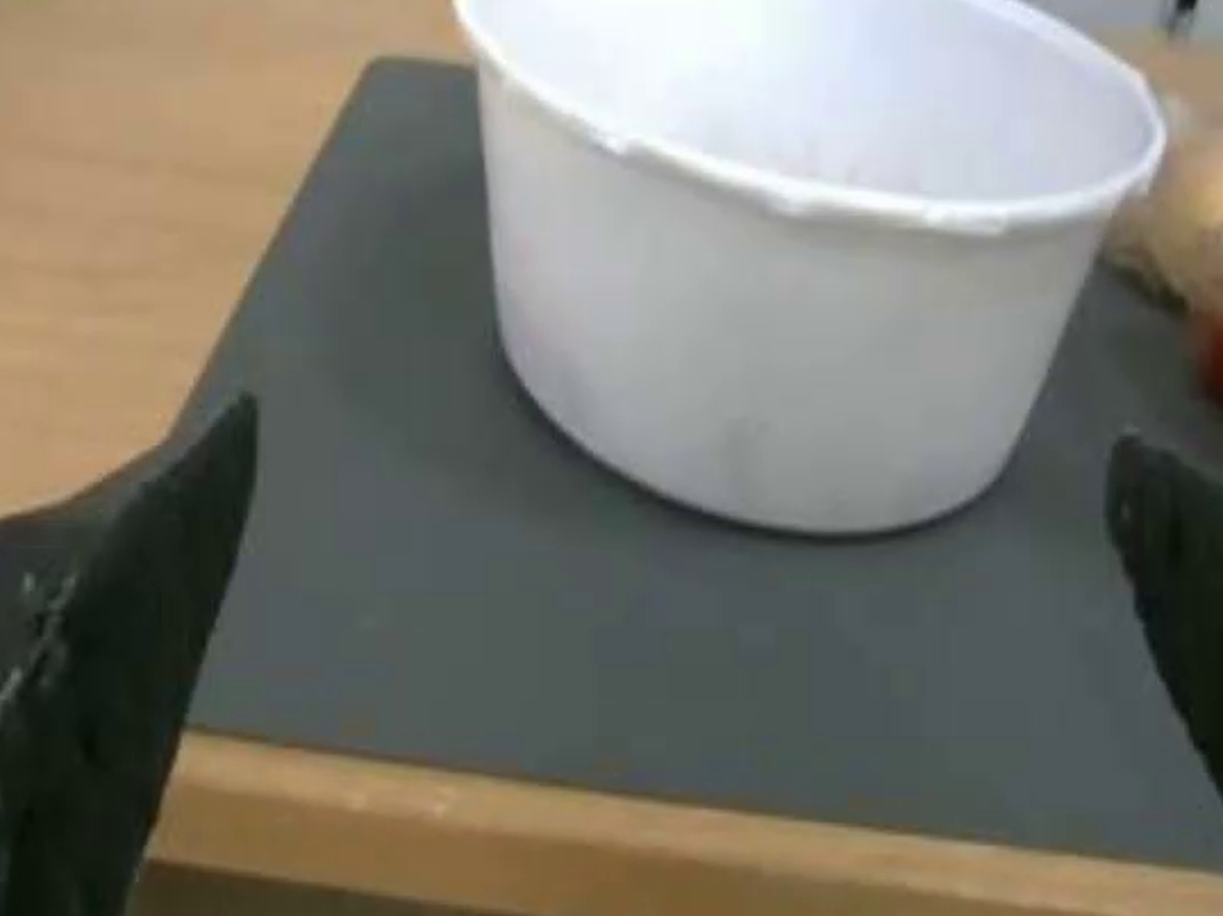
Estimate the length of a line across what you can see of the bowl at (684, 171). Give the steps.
Physical size ≈ 18.4 cm
Opposite edges: (477, 69), (1054, 355)
Size in the image = √((1054 − 477)² + (355 − 69)²) = 644 px
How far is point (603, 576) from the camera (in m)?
0.317
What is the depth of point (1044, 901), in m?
0.255
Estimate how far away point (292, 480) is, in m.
0.332
